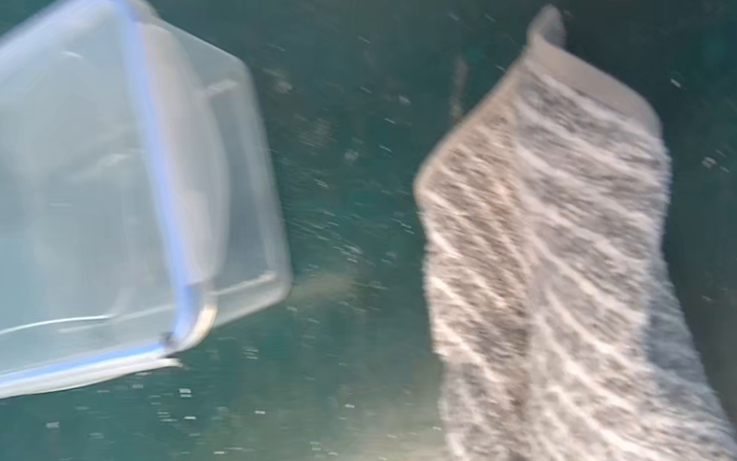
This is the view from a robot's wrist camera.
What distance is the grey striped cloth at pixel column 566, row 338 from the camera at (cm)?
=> ~16.4 cm.
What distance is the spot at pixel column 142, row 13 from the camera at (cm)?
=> ~22.2 cm.
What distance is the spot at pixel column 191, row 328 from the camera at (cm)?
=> ~21.5 cm.
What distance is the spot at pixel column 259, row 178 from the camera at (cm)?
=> ~28.4 cm.
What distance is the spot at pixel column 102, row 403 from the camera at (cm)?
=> ~35.2 cm.
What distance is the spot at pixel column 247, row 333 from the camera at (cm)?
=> ~29.9 cm.
